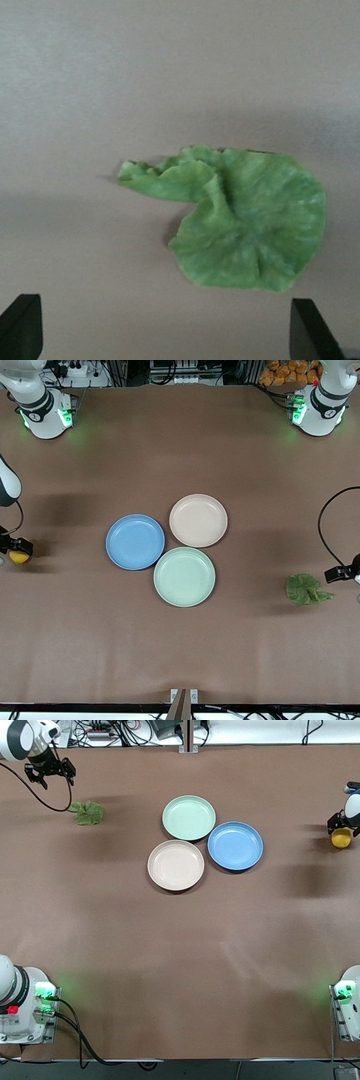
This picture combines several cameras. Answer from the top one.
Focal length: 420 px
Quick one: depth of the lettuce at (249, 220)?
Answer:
11.9 inches
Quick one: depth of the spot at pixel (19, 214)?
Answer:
11.9 inches
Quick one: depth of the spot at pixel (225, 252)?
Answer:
12.1 inches
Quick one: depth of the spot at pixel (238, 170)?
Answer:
11.5 inches
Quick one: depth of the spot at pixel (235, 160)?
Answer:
11.5 inches
